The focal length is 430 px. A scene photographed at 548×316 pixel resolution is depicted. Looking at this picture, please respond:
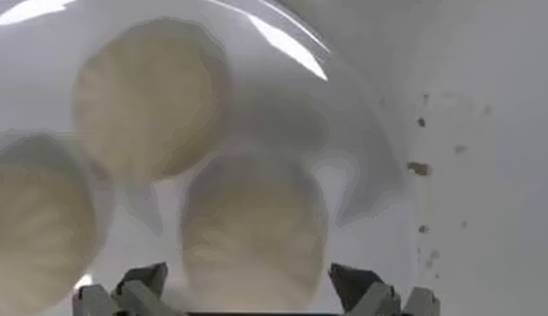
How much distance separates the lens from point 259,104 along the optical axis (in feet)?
0.81

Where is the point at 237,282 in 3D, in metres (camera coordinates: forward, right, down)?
(0.255, -0.023, 0.074)

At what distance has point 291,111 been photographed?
0.25m

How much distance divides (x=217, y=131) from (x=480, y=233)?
0.579 feet

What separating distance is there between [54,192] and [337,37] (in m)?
0.18

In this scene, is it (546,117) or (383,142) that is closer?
(383,142)

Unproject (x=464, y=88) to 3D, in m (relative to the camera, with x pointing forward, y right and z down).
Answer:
(0.282, 0.117, -0.043)

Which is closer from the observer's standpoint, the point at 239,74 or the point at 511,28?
the point at 239,74

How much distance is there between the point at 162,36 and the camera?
232mm

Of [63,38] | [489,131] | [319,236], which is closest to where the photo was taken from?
[63,38]

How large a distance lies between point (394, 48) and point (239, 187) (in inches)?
5.03

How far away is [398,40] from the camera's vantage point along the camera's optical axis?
273mm

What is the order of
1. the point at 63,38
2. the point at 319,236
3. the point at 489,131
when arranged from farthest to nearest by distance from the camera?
the point at 489,131
the point at 319,236
the point at 63,38

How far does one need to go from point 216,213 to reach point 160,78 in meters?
0.08

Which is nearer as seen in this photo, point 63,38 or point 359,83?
point 63,38

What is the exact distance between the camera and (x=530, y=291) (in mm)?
289

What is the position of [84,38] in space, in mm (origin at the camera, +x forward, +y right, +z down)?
(224, -102, -64)

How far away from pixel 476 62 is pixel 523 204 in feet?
0.31

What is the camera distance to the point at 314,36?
0.841 feet

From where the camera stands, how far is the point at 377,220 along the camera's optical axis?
0.848ft

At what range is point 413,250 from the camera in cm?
26.4

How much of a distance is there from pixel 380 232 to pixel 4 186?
0.21m

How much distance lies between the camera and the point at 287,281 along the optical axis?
265 mm
